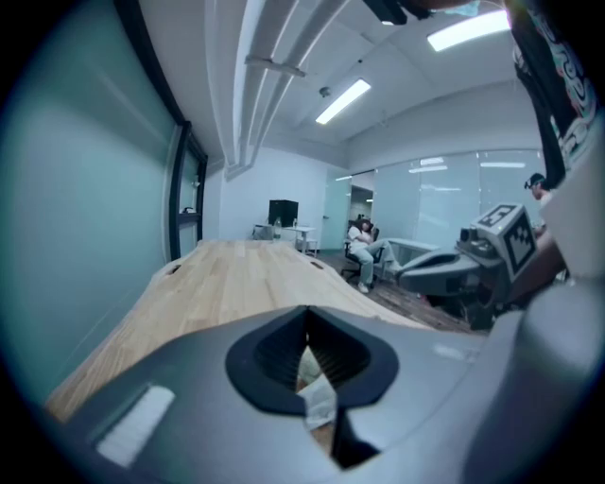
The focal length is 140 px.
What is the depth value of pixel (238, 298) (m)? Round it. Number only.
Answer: 0.4
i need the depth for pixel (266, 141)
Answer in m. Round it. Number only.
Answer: 3.1
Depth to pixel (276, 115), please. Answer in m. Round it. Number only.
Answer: 2.8
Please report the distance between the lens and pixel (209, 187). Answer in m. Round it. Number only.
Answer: 1.8
